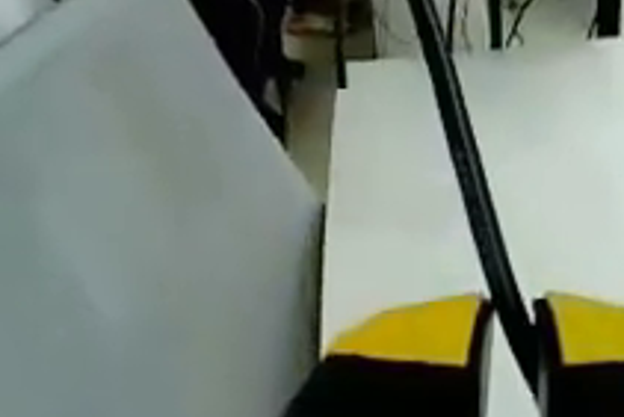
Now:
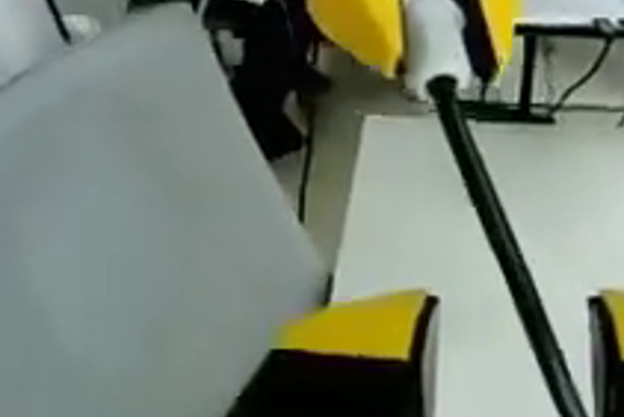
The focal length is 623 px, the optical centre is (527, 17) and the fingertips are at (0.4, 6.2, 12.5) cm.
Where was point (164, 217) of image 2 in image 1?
[160, 154]
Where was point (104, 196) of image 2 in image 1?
[105, 135]
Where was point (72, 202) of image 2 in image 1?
[76, 141]
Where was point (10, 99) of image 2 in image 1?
[11, 50]
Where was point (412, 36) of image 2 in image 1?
out of view
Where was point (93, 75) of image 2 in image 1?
[84, 26]
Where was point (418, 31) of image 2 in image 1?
out of view
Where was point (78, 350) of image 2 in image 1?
[93, 297]
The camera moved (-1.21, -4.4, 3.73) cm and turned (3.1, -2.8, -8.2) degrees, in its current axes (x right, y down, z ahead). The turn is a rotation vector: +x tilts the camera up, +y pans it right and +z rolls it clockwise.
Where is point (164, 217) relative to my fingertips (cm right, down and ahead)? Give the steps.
In image 1: (160, 154)
Lens distortion: too large to triangulate
Depth ≈ 29.0 cm
Right of the camera ≈ -20.1 cm
Down from the camera ≈ 11.1 cm
Offset = (right, down, depth) − fingertips = (-20.1, 11.1, 29.0) − (0.4, 6.2, 12.5) = (-20.5, 4.9, 16.5) cm
Between the fingers? no
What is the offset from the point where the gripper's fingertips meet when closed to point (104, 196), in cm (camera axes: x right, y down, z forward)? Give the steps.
In image 1: (105, 135)
Lens distortion: too large to triangulate
Depth ≈ 25.2 cm
Right of the camera ≈ -21.3 cm
Down from the camera ≈ 9.1 cm
Offset = (right, down, depth) − fingertips = (-21.3, 9.1, 25.2) − (0.4, 6.2, 12.5) = (-21.7, 2.9, 12.7) cm
Between the fingers? no
